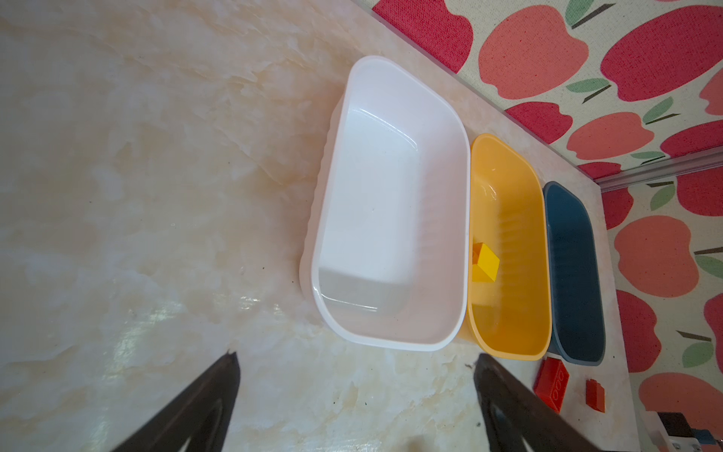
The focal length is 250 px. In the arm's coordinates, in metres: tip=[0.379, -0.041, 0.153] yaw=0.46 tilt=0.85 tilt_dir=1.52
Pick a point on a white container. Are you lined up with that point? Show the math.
White container: pixel (382, 269)
Spot straight below the gripper: (271, 324)
Offset right in the image ≈ 0.116 m
Offset up in the image ≈ 0.046 m
Image right, in the arm's axes = (cos(yaw), sin(yaw)) = (cos(0.46), sin(0.46)) = (0.896, 0.444)
Image up, in the arm's axes = (-sin(yaw), cos(yaw)) = (-0.444, 0.896)
Move = offset right * image right + offset up * image up = 0.116 * (0.896, 0.444) + 0.046 * (-0.444, 0.896) = (0.084, 0.093) m
Target = tip + move = (0.379, -0.041) + (0.084, 0.093) = (0.463, 0.052) m
Distance to move = sqrt(0.084^2 + 0.093^2) = 0.125 m
Lined up (within 0.02 m)? 0.125 >= 0.02, so no
